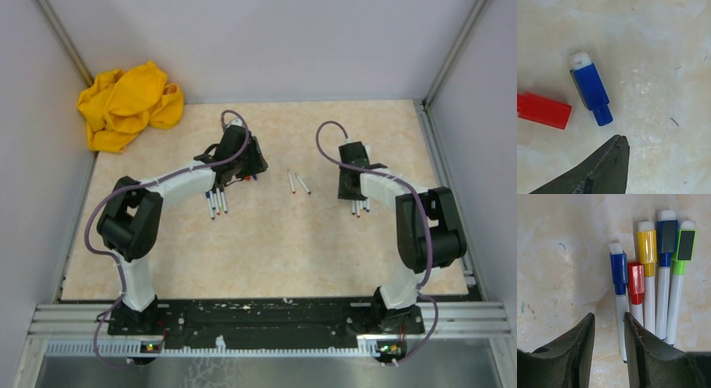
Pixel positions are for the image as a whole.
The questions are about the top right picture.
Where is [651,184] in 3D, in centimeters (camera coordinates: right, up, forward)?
(2.3, -5.3, 22.6)

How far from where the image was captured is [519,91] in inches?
7.93

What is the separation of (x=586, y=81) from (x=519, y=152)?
0.166ft

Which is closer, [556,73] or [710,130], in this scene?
[556,73]

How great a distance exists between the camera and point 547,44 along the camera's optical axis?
20.2cm

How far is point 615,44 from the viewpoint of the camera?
0.694 feet

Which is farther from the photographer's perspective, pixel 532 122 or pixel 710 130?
pixel 710 130

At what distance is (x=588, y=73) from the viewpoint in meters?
0.198

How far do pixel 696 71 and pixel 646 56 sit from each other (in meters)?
0.034

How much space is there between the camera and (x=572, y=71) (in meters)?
0.201

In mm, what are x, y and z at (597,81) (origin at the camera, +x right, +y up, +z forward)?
(-8, 8, 199)

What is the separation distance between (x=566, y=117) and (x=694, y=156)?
0.281 ft

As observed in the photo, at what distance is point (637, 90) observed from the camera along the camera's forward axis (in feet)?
0.713

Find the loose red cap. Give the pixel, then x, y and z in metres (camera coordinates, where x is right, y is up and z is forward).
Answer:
[535, 108], at (-0.038, -0.006, 0.195)

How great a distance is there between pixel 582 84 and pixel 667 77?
0.054 metres

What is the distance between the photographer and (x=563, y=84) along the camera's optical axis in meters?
0.206

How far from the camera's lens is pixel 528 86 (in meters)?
0.202
